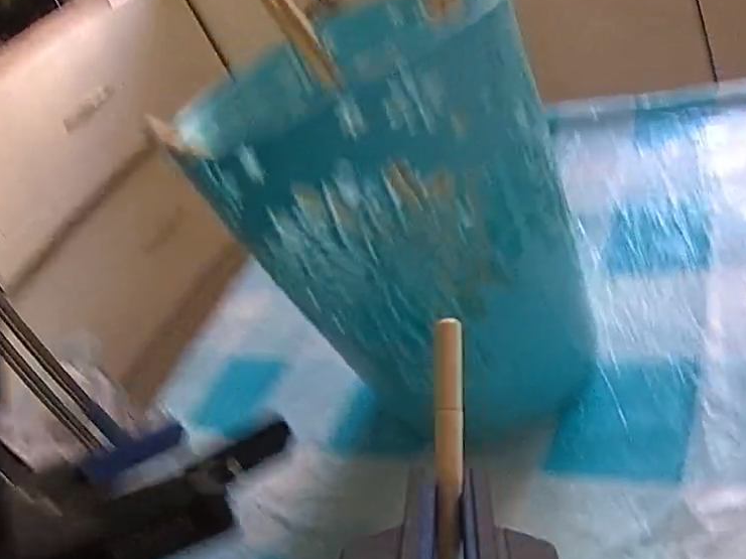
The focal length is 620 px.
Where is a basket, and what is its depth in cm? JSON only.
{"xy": [401, 200], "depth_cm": 16.7}
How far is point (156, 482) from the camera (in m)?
0.18
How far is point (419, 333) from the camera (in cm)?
20.3
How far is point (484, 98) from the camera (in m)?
0.16
